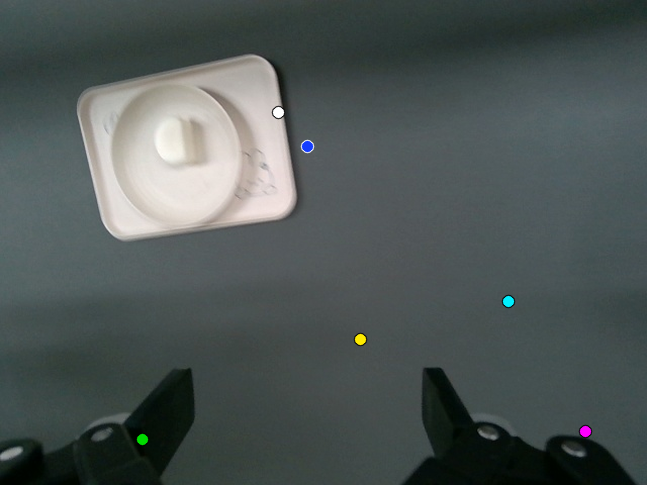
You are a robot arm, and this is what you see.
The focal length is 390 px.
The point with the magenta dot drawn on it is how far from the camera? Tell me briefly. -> The camera is 21.3 inches from the point with the magenta dot drawn on it.
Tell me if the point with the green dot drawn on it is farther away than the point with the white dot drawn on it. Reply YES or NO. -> NO.
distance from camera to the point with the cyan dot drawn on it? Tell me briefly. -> Its depth is about 20.6 inches.
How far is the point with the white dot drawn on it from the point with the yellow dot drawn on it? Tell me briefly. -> 13.2 inches
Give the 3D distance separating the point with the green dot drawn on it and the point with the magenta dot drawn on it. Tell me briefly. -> Estimated: 24.7 inches.
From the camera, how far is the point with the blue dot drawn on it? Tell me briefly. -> 20.8 inches or so.
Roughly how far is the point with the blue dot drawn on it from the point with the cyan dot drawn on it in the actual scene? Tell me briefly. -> That's roughly 13.4 inches.
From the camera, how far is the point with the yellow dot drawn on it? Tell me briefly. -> Approximately 22.3 inches.
